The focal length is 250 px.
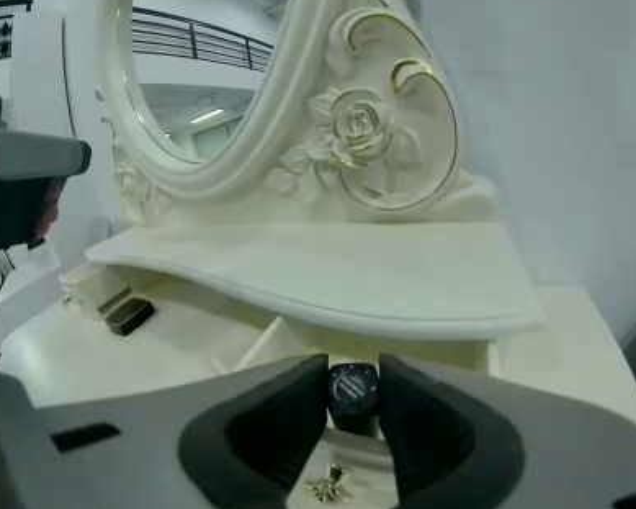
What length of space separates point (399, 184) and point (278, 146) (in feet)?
0.46

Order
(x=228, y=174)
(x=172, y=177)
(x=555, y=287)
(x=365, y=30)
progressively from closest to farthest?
1. (x=365, y=30)
2. (x=555, y=287)
3. (x=228, y=174)
4. (x=172, y=177)

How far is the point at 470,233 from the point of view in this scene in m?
0.20

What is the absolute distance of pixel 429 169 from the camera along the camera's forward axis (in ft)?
0.66

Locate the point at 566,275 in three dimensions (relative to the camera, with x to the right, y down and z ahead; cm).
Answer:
(27.1, 2.9, 19.3)

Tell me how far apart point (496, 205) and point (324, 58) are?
0.22 m

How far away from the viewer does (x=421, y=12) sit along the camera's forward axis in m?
0.14

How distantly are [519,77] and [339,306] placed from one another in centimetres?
23.9

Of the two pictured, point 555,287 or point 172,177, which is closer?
point 555,287

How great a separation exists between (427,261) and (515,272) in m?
0.07

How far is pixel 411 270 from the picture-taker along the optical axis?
0.17m

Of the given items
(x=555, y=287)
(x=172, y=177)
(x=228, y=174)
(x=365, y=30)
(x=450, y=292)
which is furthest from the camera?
(x=172, y=177)

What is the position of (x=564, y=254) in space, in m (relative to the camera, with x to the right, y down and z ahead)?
(0.258, 0.004, 0.185)

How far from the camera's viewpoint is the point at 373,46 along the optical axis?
17.2 cm

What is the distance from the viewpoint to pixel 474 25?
13.1 cm

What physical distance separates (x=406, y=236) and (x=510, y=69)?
17.9cm

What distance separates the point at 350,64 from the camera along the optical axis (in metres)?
0.19

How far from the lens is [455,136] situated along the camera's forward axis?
0.18 metres

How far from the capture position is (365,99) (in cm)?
19.8

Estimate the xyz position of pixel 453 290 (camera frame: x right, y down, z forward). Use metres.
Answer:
(0.085, 0.024, 0.140)

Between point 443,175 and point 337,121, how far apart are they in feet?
0.37

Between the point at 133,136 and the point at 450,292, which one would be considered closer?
the point at 450,292
